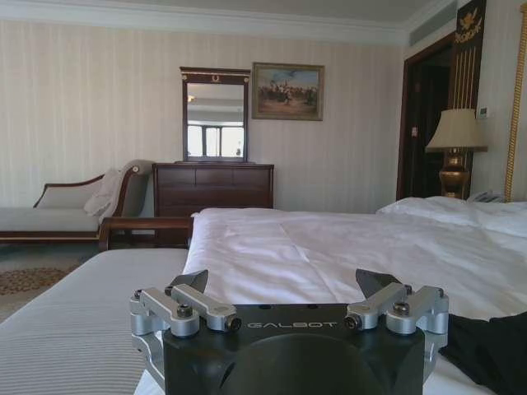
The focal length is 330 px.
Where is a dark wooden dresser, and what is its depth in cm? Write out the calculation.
Position in the image: (187, 187)
Endpoints: (154, 189), (272, 189)
Apparent size = 272 - 154 = 118 px
True size ≈ 112.7 cm
Distance = focal length × true size / apparent size = 330 × 112.7 / 118 = 315.2 cm
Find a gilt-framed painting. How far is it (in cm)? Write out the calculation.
Position in the image: (288, 90)
Endpoints: (253, 90), (323, 92)
Apparent size = √((323 - 253)² + (92 - 90)²) = 70 px
True size ≈ 78.5 cm
Distance = focal length × true size / apparent size = 330 × 78.5 / 70 = 370.1 cm
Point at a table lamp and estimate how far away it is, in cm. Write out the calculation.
Position in the image: (458, 136)
Endpoints: (441, 182), (473, 109)
Apparent size = √((473 - 441)² + (182 - 109)²) = 80 px
True size ≈ 58.0 cm
Distance = focal length × true size / apparent size = 330 × 58.0 / 80 = 239.2 cm
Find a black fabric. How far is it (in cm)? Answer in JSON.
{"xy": [487, 350], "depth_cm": 39.2}
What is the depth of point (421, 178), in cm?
369.5
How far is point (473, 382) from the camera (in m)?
0.36
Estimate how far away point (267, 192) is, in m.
3.21
